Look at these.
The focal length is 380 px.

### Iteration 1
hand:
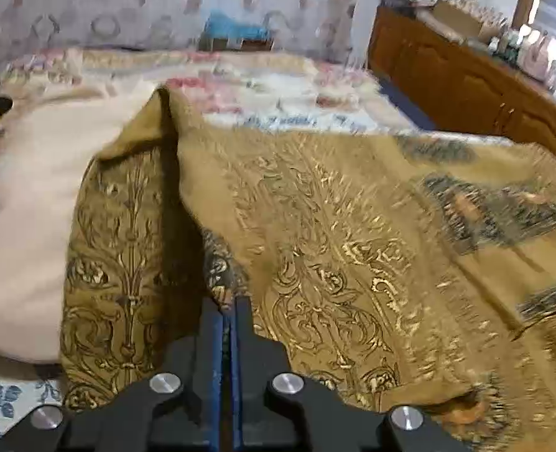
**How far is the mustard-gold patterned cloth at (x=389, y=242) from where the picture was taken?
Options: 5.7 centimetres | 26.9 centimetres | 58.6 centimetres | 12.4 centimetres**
26.9 centimetres


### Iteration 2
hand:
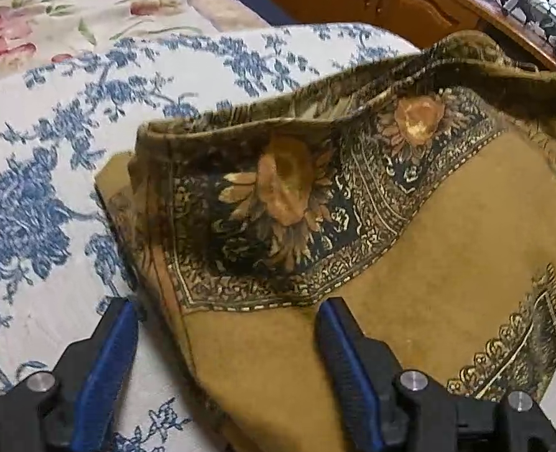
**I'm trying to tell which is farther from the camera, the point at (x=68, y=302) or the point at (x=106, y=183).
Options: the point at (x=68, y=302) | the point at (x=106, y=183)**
the point at (x=106, y=183)

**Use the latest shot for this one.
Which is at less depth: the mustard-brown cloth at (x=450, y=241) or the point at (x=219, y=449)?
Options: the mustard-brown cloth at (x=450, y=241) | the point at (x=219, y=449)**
the point at (x=219, y=449)


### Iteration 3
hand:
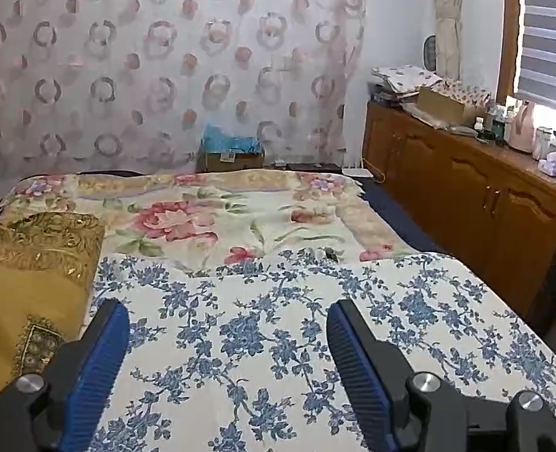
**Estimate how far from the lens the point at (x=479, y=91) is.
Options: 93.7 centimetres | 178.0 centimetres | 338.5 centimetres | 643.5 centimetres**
178.0 centimetres

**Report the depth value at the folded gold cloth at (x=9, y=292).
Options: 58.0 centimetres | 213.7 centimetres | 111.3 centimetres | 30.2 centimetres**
30.2 centimetres

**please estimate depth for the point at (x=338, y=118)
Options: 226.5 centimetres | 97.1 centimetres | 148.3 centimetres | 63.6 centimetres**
226.5 centimetres

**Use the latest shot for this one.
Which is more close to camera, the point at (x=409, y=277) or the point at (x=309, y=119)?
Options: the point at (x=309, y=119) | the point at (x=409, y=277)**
the point at (x=409, y=277)

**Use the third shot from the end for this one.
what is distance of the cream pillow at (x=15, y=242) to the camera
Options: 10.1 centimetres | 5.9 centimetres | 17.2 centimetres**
17.2 centimetres

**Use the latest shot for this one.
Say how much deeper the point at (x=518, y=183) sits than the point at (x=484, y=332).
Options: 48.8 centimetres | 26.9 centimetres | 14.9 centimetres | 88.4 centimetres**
88.4 centimetres

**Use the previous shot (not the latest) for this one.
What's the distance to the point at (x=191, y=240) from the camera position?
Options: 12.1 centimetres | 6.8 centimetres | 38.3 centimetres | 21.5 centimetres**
12.1 centimetres

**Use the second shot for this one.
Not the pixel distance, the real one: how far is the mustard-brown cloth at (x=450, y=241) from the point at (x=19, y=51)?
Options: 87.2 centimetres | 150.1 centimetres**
87.2 centimetres

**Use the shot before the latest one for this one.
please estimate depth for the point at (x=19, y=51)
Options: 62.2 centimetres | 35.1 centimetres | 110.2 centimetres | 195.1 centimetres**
62.2 centimetres

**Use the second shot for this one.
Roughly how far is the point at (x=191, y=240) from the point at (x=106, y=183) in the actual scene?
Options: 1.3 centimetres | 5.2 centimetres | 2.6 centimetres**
5.2 centimetres

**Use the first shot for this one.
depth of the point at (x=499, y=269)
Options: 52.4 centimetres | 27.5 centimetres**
27.5 centimetres

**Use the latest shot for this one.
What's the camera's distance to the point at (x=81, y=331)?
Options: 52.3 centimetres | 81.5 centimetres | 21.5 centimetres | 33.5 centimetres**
33.5 centimetres

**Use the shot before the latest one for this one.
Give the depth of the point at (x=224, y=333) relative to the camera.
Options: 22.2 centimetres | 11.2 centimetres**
11.2 centimetres

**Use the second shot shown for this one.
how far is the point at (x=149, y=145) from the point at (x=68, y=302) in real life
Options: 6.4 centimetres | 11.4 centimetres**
6.4 centimetres

